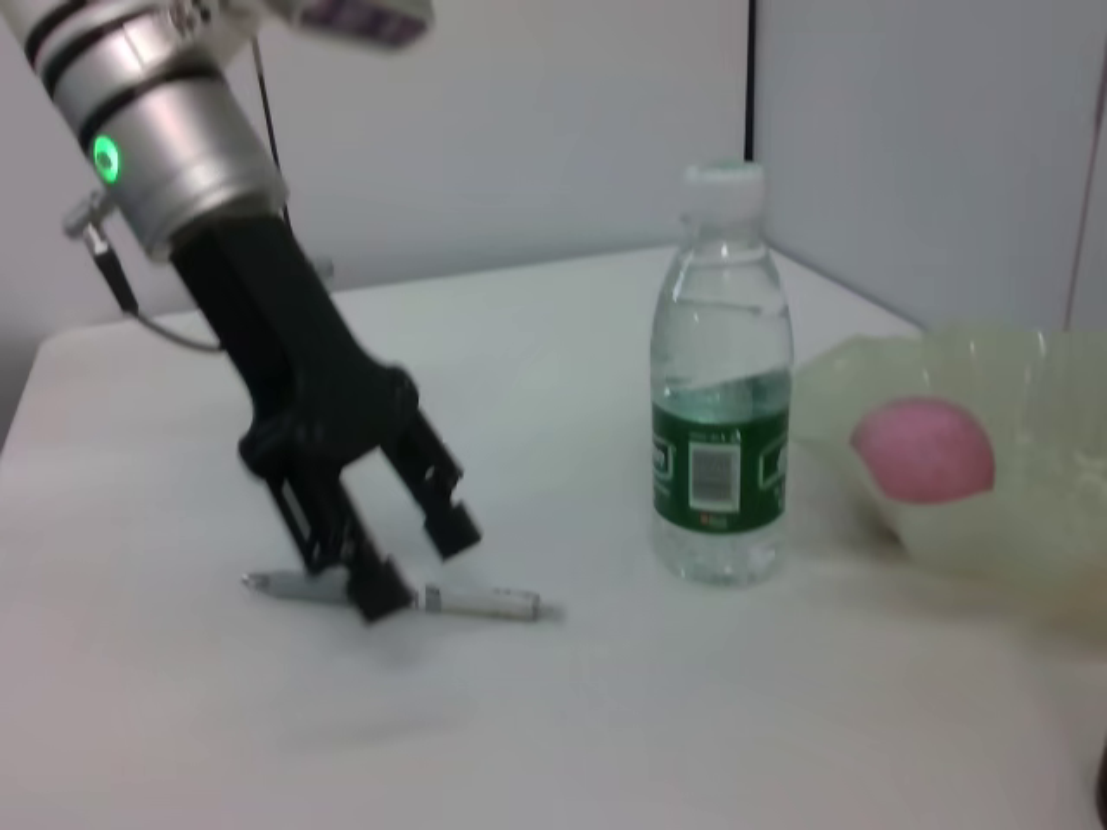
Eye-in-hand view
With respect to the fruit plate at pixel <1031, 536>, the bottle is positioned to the left in the frame.
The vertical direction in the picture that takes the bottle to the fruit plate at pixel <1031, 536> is down.
